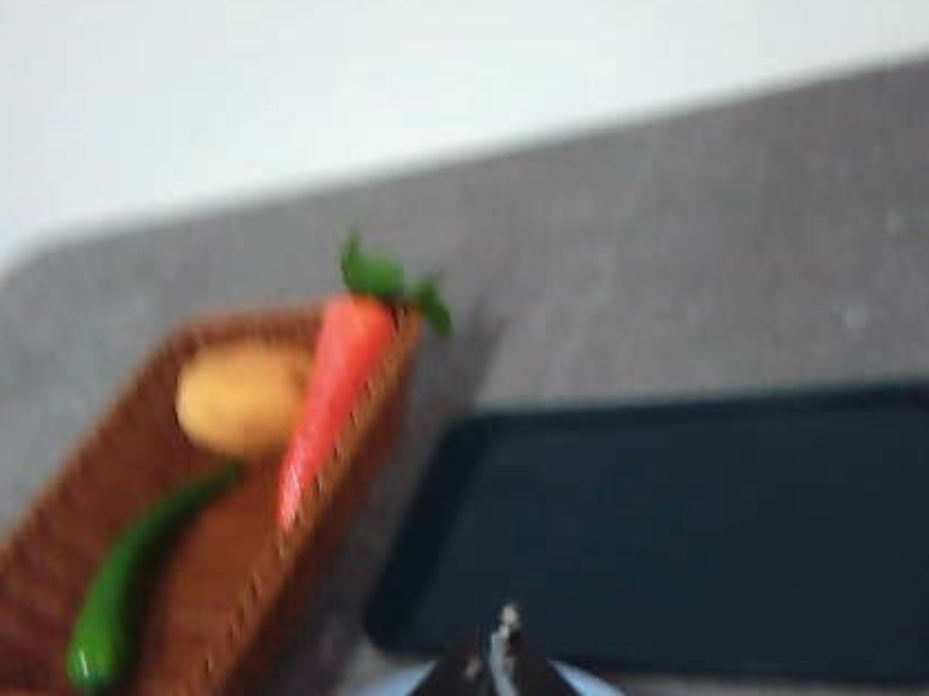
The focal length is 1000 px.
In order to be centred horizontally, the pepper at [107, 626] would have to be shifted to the right.
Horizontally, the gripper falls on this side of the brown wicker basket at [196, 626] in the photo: right
